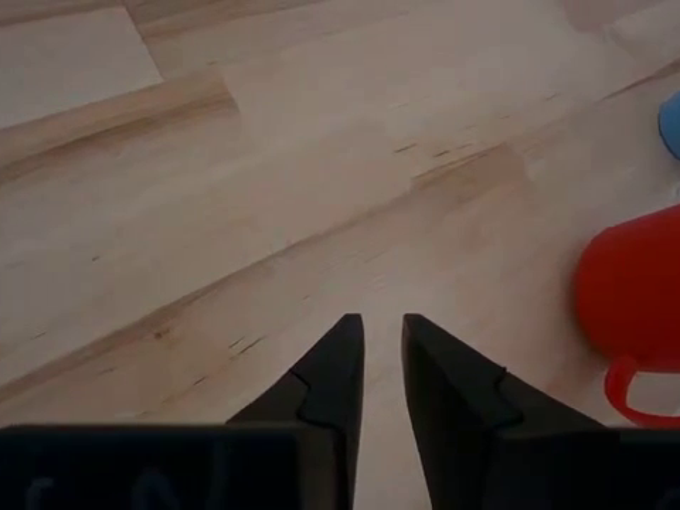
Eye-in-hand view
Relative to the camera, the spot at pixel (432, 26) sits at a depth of 27.0 cm.
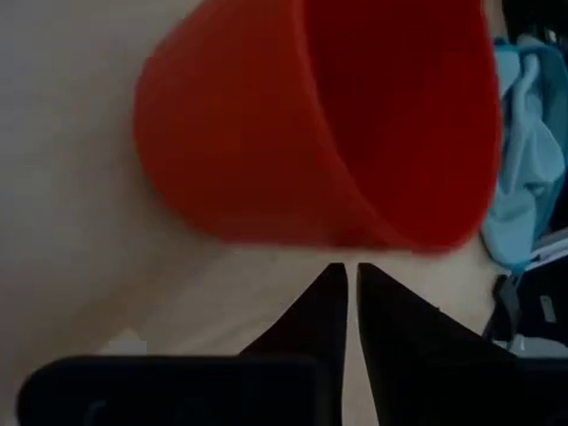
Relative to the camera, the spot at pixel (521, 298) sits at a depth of 49.0 cm.
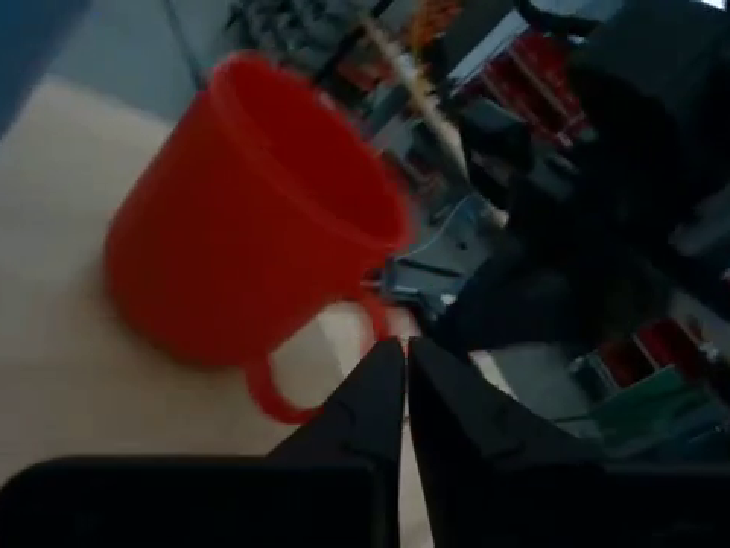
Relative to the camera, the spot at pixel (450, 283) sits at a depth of 317.4 cm.
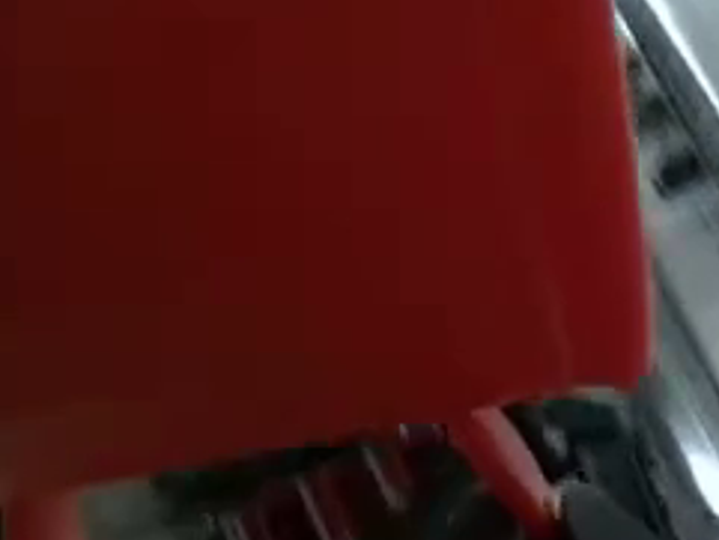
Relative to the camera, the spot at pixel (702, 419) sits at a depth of 411.1 cm.
